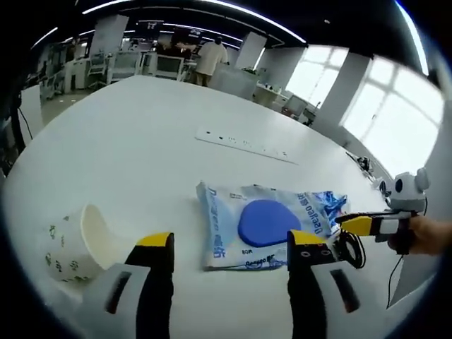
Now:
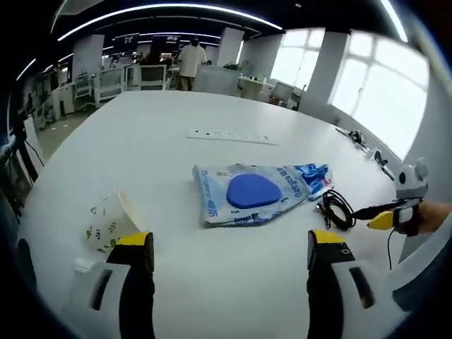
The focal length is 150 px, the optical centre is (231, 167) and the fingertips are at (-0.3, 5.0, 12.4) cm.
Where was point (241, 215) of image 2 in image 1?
[254, 257]
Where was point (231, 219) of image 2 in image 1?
[241, 263]
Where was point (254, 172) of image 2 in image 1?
[273, 198]
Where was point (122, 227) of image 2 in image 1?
[86, 268]
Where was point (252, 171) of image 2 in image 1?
[271, 197]
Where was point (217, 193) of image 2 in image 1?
[227, 223]
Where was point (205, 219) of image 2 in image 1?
[208, 263]
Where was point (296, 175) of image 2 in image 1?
[318, 206]
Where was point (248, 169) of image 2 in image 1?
[266, 192]
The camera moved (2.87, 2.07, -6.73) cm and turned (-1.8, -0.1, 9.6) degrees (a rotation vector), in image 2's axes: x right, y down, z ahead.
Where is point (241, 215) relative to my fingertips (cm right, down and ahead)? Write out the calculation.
Match in image 1: (254, 257)
Lens distortion: too large to triangulate
Estimated depth ≈ 22.0 cm
Right of the camera ≈ 1.6 cm
Down from the camera ≈ 7.3 cm
From the fingertips = (right, down, depth) - fingertips = (1.6, 7.3, 22.0) - (-0.3, 5.0, 12.4) = (1.9, 2.3, 9.6) cm
Is that point where the fingertips would close? no
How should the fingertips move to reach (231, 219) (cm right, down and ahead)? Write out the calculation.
Match in image 1: (241, 263)
Lens distortion: too large to triangulate
Estimated depth ≈ 21.0 cm
Right of the camera ≈ 0.0 cm
Down from the camera ≈ 7.6 cm
From the fingertips = (right, down, depth) - fingertips = (0.0, 7.6, 21.0) - (-0.3, 5.0, 12.4) = (0.3, 2.6, 8.6) cm
Is that point where the fingertips would close? no
